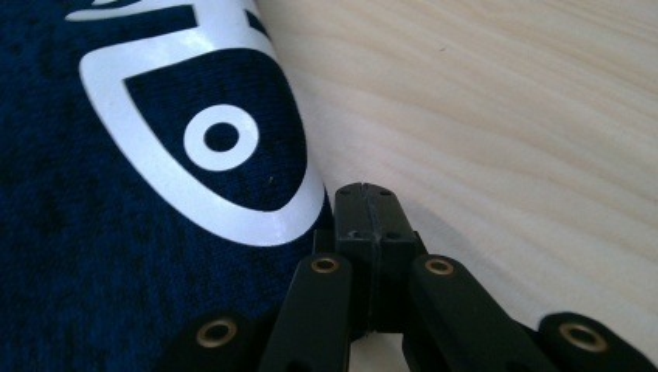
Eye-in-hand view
Tell me the distance from the camera to the point at [194, 191]. Measure in cm. 10.5 cm
Between the point at [438, 261] and the point at [588, 135], how much farther out is the latter? Measure in cm. 5.0 cm
the depth at the point at [533, 292]? Measure in cm. 10.8 cm
Could you work out the distance between the point at [588, 135] and the point at [565, 278]? Measure in cm. 5.4 cm
